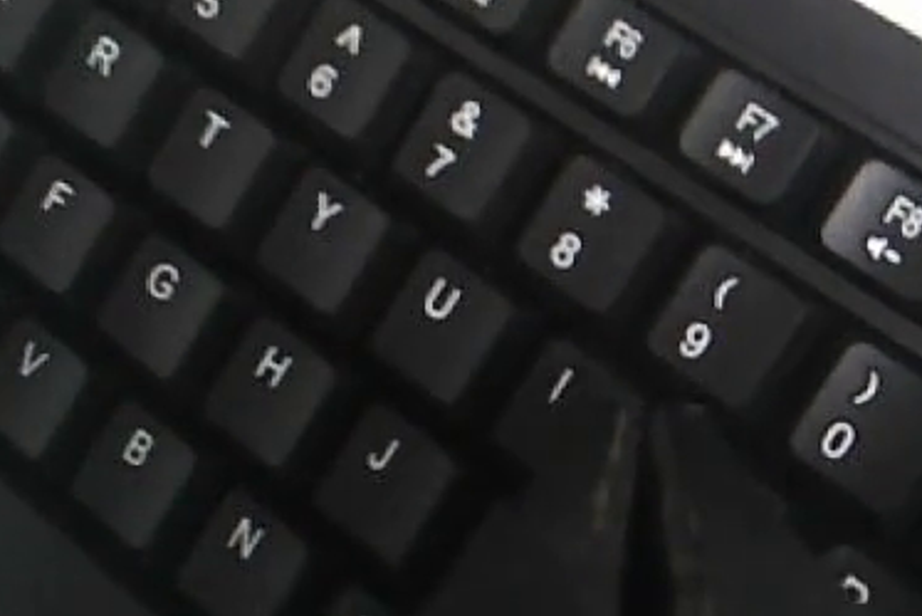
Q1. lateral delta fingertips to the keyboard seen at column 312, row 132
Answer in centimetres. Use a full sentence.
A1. The side-to-side move that centers the gripper on the keyboard seen at column 312, row 132 is 4.1 centimetres left.

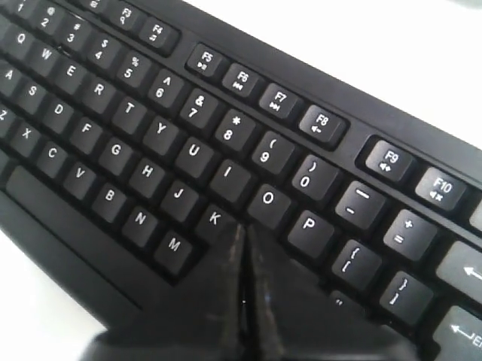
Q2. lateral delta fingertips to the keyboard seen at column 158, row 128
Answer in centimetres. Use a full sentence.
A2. The side-to-side move that centers the gripper on the keyboard seen at column 158, row 128 is 3.7 centimetres left.

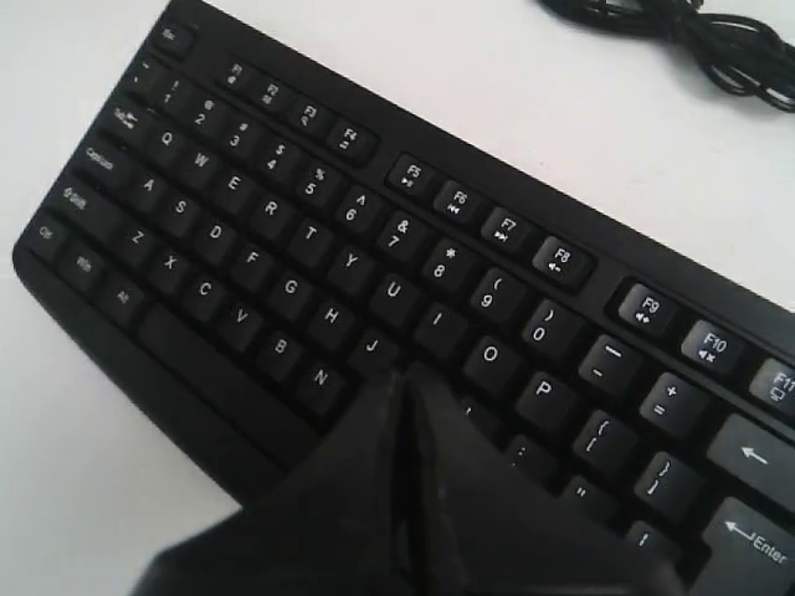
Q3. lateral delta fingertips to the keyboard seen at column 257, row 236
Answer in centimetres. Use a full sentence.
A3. The side-to-side move that centers the gripper on the keyboard seen at column 257, row 236 is 5.1 centimetres left.

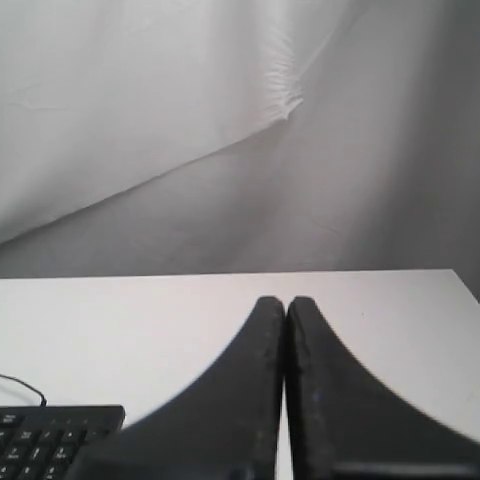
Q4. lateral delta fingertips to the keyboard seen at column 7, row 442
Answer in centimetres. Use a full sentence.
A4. The side-to-side move that centers the gripper on the keyboard seen at column 7, row 442 is 22.7 centimetres left.

